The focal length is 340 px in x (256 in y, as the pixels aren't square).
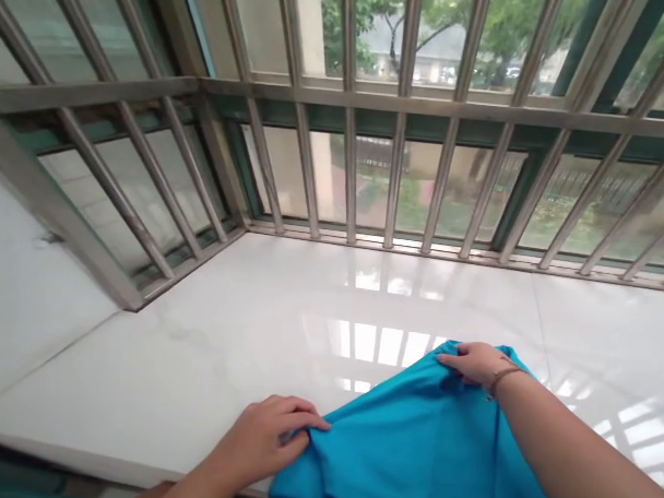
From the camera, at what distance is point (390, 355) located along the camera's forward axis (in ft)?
4.49

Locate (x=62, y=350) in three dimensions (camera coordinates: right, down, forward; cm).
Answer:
(-43.1, 22.7, 61.9)

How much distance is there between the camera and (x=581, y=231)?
3.77 m

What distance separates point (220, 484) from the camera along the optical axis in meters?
0.35

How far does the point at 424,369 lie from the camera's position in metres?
0.51

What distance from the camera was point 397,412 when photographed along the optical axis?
451mm

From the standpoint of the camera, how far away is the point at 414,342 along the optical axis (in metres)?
1.22

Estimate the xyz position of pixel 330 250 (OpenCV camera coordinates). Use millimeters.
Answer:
(5, 10, 969)

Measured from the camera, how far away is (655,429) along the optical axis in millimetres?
1258

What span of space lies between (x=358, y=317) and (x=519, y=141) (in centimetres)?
87.8

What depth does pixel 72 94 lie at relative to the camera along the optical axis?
540mm

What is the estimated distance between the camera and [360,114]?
738 millimetres

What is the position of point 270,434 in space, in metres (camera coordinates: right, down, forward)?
(-0.074, 0.301, 0.397)
